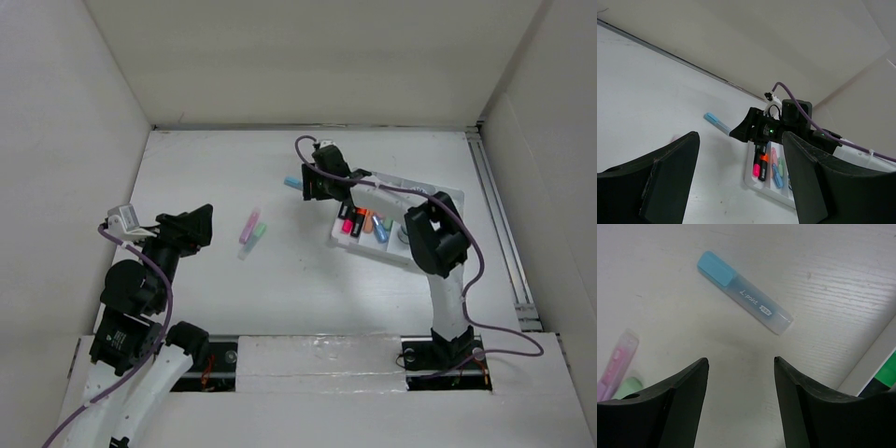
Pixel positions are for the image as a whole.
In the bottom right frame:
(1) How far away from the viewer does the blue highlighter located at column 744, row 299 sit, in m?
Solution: 0.192 m.
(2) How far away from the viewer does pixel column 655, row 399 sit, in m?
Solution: 0.068 m.
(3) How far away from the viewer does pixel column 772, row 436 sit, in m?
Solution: 0.207 m.
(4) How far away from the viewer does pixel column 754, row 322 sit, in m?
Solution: 0.200 m.
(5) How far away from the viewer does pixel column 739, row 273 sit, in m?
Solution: 0.199 m.
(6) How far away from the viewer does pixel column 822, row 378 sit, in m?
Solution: 0.188 m.
